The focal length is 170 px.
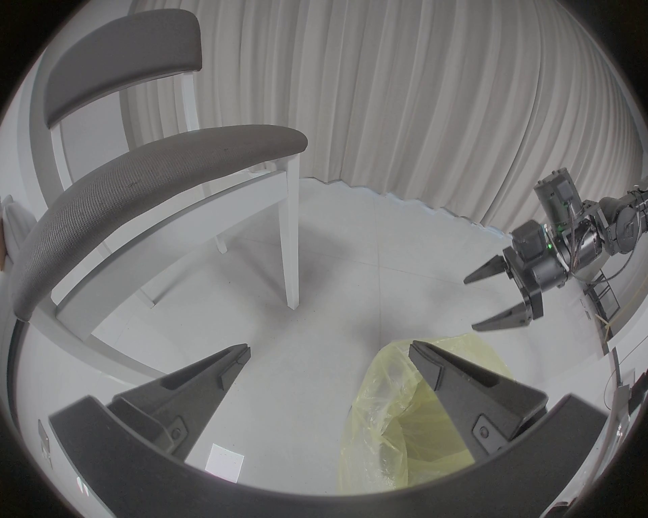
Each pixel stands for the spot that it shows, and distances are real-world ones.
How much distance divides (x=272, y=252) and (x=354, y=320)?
1.326 ft

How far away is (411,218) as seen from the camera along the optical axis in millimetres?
1008

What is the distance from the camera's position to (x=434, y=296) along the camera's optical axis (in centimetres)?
61.4

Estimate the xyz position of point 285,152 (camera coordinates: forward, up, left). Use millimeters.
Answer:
(203, 137, 49)

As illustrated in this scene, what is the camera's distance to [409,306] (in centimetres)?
57.4

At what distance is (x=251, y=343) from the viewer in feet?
1.449

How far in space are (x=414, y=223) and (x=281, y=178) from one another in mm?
961

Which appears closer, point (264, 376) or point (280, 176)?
point (280, 176)

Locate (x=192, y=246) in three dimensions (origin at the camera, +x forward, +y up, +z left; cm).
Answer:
(15.8, 1.3, 13.7)

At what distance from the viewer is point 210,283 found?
555mm

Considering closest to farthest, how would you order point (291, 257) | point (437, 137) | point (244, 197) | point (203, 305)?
point (244, 197) < point (291, 257) < point (203, 305) < point (437, 137)

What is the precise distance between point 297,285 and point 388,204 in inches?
36.42

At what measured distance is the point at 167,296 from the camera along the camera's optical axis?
0.487 meters

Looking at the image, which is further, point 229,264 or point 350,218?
point 350,218

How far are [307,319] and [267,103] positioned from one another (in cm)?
126.0

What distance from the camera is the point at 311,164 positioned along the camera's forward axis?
43.91 inches

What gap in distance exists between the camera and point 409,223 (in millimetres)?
959

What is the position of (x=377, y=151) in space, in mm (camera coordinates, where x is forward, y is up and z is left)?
(973, 671, -334)

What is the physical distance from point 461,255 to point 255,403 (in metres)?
1.102

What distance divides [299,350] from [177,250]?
40.5 cm

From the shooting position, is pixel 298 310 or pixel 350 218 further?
pixel 350 218

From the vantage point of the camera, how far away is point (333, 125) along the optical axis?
35.53 inches

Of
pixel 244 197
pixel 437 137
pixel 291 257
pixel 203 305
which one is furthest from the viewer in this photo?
pixel 437 137
